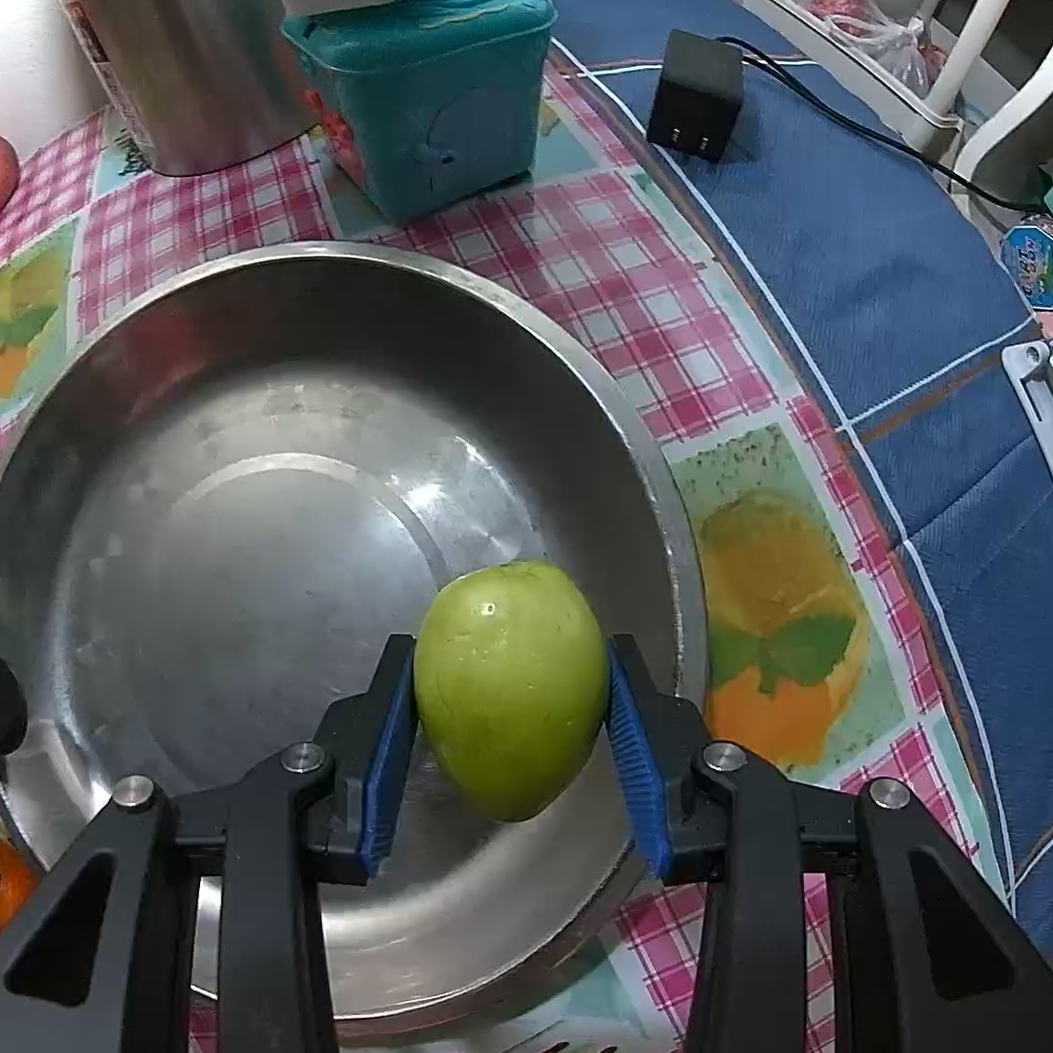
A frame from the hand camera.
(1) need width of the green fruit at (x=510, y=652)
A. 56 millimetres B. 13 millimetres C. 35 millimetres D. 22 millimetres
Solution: C
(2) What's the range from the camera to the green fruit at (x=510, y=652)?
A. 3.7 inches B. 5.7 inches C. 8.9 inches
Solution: A
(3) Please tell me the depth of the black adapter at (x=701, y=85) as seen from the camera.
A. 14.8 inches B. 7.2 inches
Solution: B
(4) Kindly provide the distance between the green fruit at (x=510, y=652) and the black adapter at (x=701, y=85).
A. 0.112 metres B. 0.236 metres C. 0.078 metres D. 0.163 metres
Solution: B
